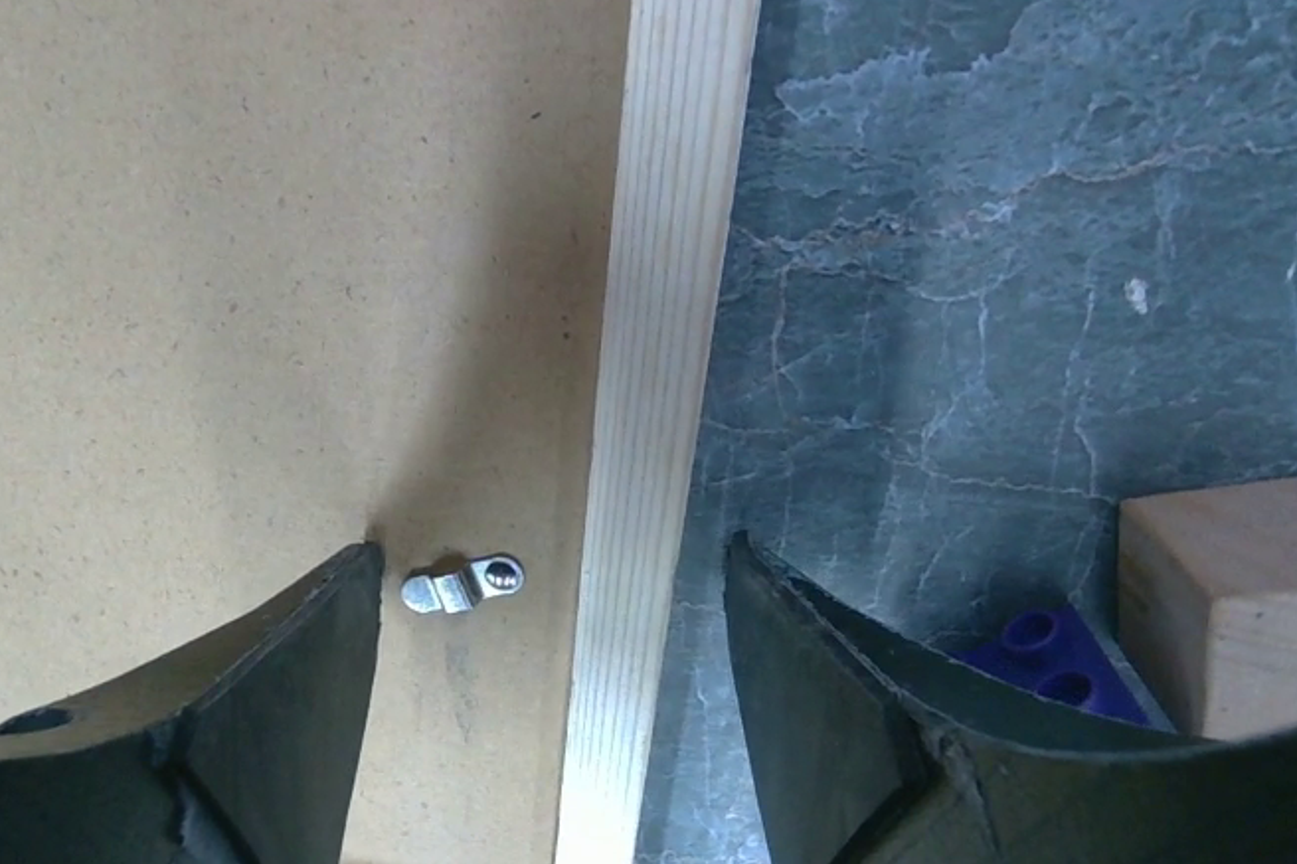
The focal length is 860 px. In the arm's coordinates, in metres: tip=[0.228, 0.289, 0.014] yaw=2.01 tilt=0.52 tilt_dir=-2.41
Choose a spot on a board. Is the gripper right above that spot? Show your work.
Board: pixel (125, 285)
Spot straight below the gripper: (555, 549)
Error right in the picture ≈ -0.072 m
Error up in the picture ≈ 0.046 m
Picture right, in the arm's axes = (cos(yaw), sin(yaw)) = (cos(2.01), sin(2.01)) = (-0.425, 0.905)
Picture up, in the arm's axes = (-sin(yaw), cos(yaw)) = (-0.905, -0.425)
Move = error right × picture right + error up × picture up = -0.072 × (-0.425, 0.905) + 0.046 × (-0.905, -0.425) = (-0.011, -0.085) m
New position = tip + move = (0.228, 0.289) + (-0.011, -0.085) = (0.217, 0.204) m
Length of the move = √((-0.011)² + (-0.085)²) = 0.086 m
Lined up (within 0.02 m)? 0.086 ≥ 0.02, so no
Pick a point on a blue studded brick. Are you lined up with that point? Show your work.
Blue studded brick: pixel (1042, 647)
Spot straight below the gripper: (555, 549)
Error right in the picture ≈ 0.081 m
Error up in the picture ≈ -0.006 m
Picture right, in the arm's axes = (cos(yaw), sin(yaw)) = (cos(2.01), sin(2.01)) = (-0.425, 0.905)
Picture up, in the arm's axes = (-sin(yaw), cos(yaw)) = (-0.905, -0.425)
Move = error right × picture right + error up × picture up = 0.081 × (-0.425, 0.905) + (-0.006) × (-0.905, -0.425) = (-0.029, 0.076) m
New position = tip + move = (0.228, 0.289) + (-0.029, 0.076) = (0.199, 0.365) m
Length of the move = √((-0.029)² + 0.076²) = 0.081 m
Lined up (within 0.02 m)? 0.081 ≥ 0.02, so no
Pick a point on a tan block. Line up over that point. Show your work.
Tan block: pixel (1260, 600)
Spot straight below the gripper: (555, 549)
Error right in the picture ≈ 0.098 m
Error up in the picture ≈ 0.015 m, after correcting for the viewing angle (in raw pixels, the point is below the landing spot)
Picture right, in the arm's axes = (cos(yaw), sin(yaw)) = (cos(2.01), sin(2.01)) = (-0.425, 0.905)
Picture up, in the arm's axes = (-sin(yaw), cos(yaw)) = (-0.905, -0.425)
Move = error right × picture right + error up × picture up = 0.098 × (-0.425, 0.905) + 0.015 × (-0.905, -0.425) = (-0.055, 0.082) m
New position = tip + move = (0.228, 0.289) + (-0.055, 0.082) = (0.173, 0.371) m
Length of the move = √((-0.055)² + 0.082²) = 0.099 m
Already lined up (within 0.02 m)? 0.099 ≥ 0.02, so no
